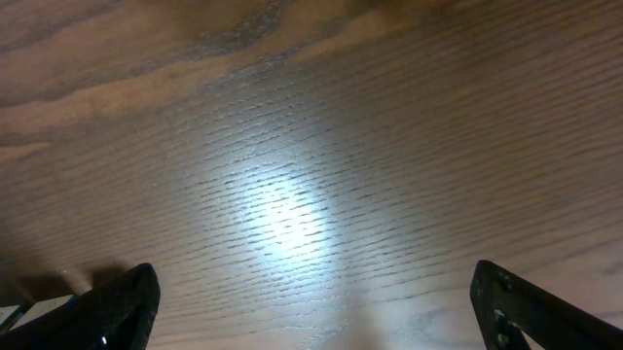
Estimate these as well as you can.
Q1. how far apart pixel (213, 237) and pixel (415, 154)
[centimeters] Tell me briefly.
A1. Somewhere around 12.7 centimeters.

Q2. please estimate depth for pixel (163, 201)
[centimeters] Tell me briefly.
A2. Somewhere near 18.2 centimeters.

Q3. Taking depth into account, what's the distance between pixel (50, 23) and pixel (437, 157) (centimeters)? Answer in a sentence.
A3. That's roughly 19.9 centimeters.

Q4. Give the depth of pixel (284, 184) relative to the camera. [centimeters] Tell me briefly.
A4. Somewhere near 17.6 centimeters.

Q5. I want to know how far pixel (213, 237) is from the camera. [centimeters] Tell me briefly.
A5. Close to 19.2 centimeters.

